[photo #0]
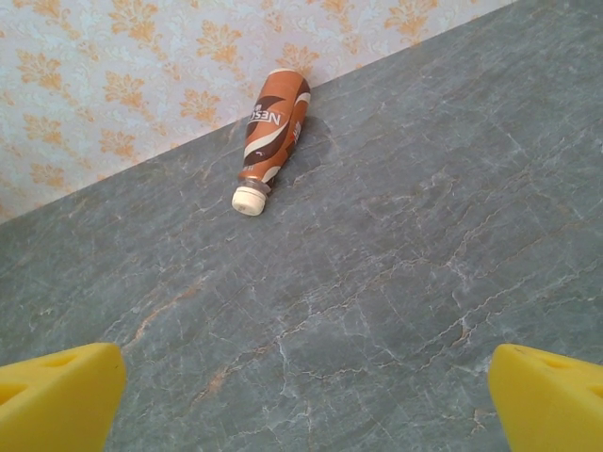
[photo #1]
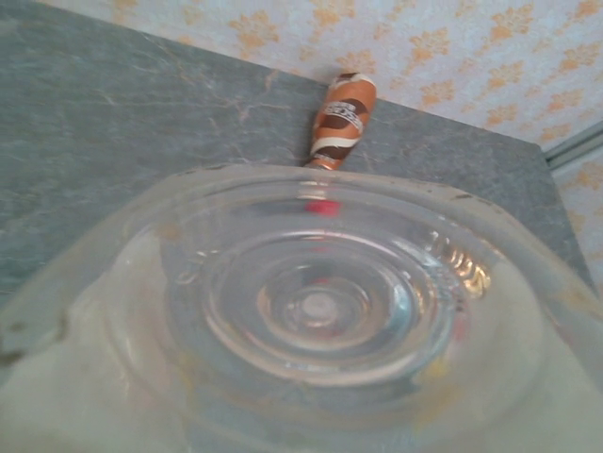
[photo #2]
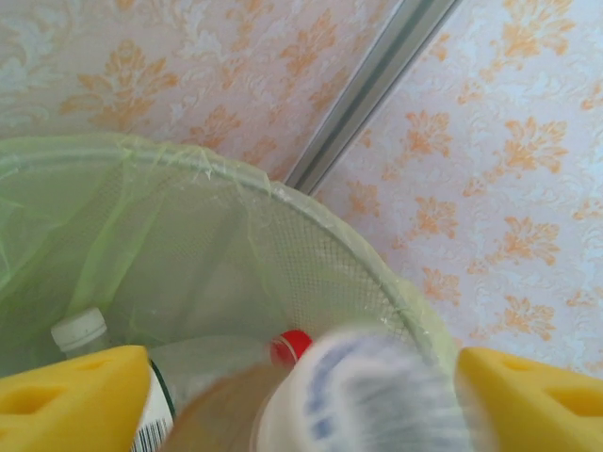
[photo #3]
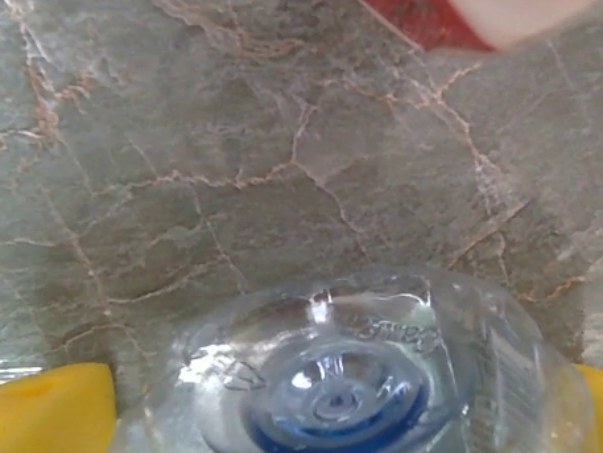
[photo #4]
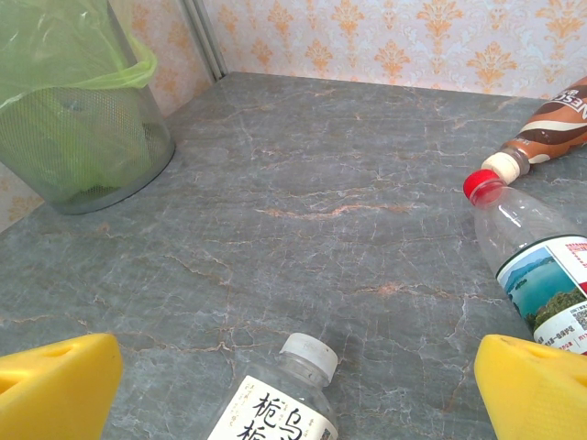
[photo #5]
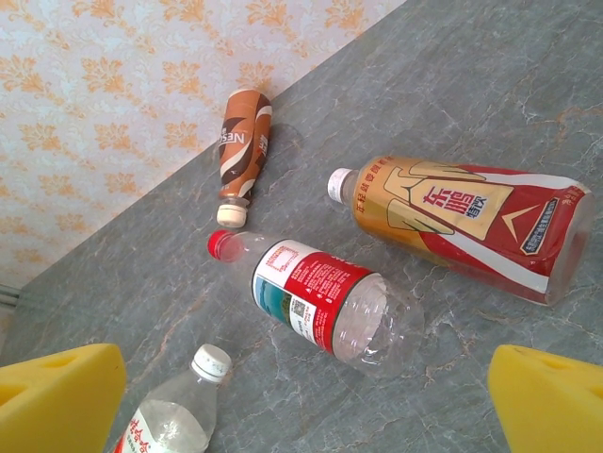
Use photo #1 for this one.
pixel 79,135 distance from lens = 335 mm.
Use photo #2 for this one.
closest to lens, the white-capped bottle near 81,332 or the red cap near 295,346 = The red cap.
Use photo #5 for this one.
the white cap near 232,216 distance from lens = 410 mm.
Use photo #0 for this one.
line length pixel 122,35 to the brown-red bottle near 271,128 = 214 mm.
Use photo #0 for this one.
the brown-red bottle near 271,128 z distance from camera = 378 mm.
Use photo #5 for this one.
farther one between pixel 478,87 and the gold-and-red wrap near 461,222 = Pixel 478,87.
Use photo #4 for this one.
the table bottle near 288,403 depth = 216 mm.
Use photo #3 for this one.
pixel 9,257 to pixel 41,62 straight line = 33 mm.
